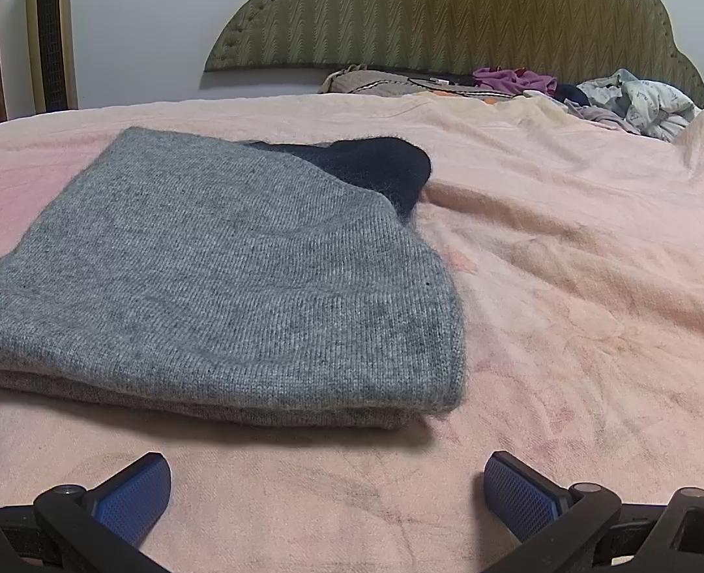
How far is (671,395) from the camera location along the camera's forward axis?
166 millimetres

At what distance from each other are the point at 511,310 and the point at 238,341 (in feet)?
0.410

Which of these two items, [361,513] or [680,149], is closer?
[361,513]

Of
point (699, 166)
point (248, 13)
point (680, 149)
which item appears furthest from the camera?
point (248, 13)

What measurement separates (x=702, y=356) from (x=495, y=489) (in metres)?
0.149

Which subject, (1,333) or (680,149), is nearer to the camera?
(1,333)

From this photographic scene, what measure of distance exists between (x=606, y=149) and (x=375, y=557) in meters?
0.594

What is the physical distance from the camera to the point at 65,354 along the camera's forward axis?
139 millimetres

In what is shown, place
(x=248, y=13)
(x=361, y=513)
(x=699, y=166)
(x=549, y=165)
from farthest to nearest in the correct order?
(x=248, y=13)
(x=699, y=166)
(x=549, y=165)
(x=361, y=513)

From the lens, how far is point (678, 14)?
1.566 metres

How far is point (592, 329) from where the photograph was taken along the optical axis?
20.4cm

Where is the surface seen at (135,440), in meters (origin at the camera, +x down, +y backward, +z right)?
(0.049, -0.140, -0.071)

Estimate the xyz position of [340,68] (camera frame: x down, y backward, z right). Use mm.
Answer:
(-737, -1510, -34)

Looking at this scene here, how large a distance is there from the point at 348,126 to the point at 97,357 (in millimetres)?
451

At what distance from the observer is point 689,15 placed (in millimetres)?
1564

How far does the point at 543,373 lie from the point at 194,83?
5.183 ft

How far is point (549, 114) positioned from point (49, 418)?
31.20 inches

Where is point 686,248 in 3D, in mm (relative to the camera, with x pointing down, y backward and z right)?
(-32, -272, 228)

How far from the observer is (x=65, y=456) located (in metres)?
0.130

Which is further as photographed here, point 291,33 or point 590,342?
point 291,33

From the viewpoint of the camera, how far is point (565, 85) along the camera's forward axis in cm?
146.4

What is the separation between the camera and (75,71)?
4.325ft

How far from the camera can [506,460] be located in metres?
0.121
